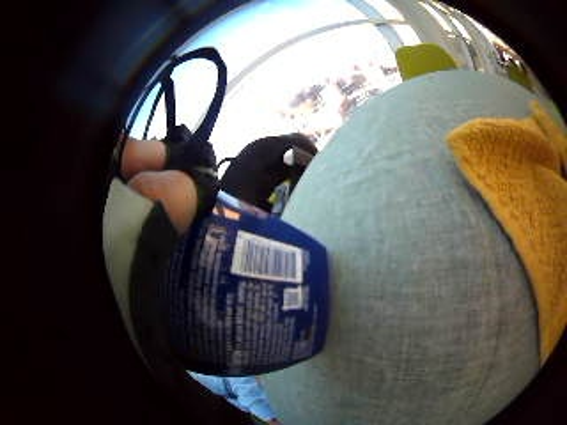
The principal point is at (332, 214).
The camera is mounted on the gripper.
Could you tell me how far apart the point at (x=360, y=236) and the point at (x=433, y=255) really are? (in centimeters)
4.2
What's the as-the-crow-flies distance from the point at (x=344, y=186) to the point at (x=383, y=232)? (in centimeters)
5.4
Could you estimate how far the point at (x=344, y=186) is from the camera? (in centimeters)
11.5
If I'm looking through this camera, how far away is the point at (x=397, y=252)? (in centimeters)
6.5
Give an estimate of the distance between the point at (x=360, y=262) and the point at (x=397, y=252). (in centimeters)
2.1
